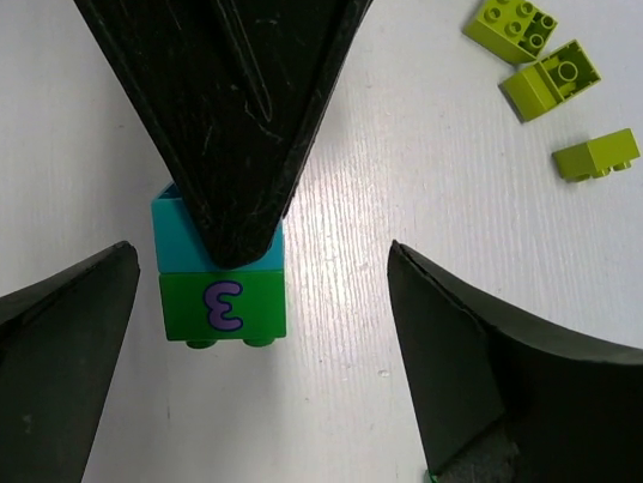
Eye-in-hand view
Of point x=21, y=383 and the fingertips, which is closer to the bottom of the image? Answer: Point x=21, y=383 is nearer the bottom of the image than the fingertips.
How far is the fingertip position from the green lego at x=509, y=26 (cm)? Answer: That's about 24.6 centimeters.
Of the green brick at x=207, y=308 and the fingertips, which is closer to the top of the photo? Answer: The fingertips are nearer the top of the photo than the green brick at x=207, y=308.
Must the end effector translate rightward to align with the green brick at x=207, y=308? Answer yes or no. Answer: no
